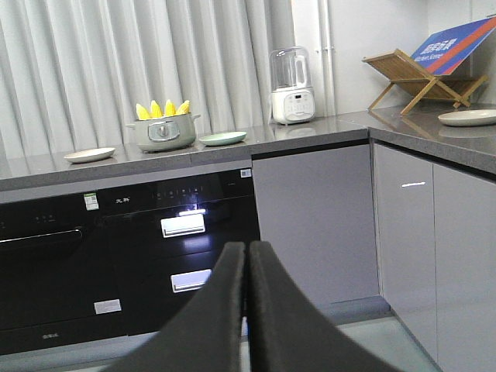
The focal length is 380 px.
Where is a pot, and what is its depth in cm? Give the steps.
Location: (171, 132)
Edge pixels: (136, 137), (195, 129)
Size in pixels = √((195 − 136)² + (137 − 129)²) = 60 px
True size ≈ 23.7 cm
Depth = focal length × true size / size in pixels = 380 × 23.7 / 60 = 150.1 cm
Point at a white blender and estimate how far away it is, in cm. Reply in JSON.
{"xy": [293, 102], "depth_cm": 183.2}
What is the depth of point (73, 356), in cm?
159.1
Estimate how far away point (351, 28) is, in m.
1.975
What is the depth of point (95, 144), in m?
2.043
